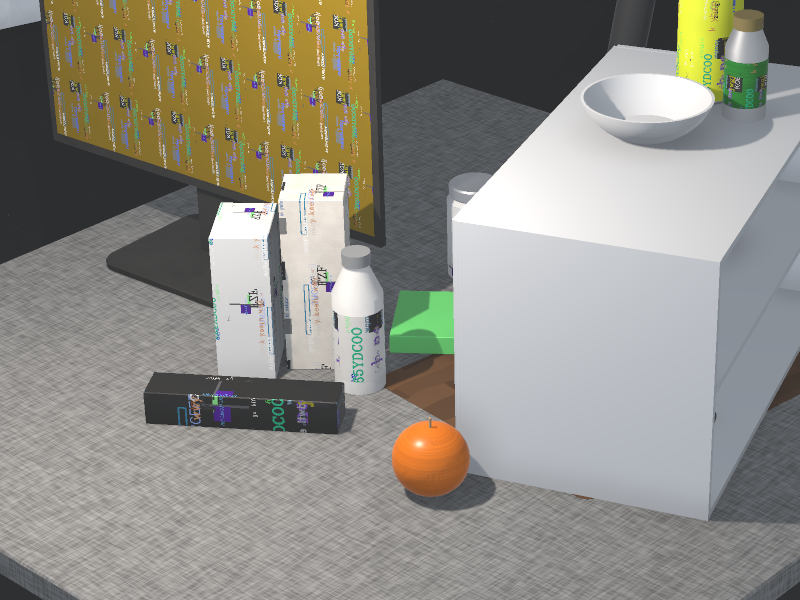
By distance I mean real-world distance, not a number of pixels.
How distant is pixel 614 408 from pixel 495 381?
0.12m

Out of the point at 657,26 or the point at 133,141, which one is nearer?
the point at 133,141

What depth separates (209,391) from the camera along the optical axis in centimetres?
222.1

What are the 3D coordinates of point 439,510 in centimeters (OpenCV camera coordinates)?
(3.8, 20.0, 208.1)

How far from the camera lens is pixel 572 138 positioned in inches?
86.08

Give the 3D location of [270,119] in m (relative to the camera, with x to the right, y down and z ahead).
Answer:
(-0.142, -0.198, 2.406)

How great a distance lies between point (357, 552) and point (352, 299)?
316 millimetres

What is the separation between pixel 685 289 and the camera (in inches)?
76.98

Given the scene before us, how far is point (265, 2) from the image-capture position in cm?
234.3

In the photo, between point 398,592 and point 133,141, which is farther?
point 133,141

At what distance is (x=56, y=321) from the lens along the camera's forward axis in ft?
8.03

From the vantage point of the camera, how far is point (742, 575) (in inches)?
77.65

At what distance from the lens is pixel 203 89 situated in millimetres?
2457

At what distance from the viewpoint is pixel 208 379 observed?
7.359 feet

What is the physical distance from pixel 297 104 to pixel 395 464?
479 millimetres

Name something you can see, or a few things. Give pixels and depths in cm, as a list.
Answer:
- box [247, 289]: 226.3 cm
- bottle [746, 69]: 218.5 cm

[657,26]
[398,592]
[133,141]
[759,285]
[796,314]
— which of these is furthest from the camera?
[657,26]

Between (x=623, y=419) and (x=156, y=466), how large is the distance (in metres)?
0.47
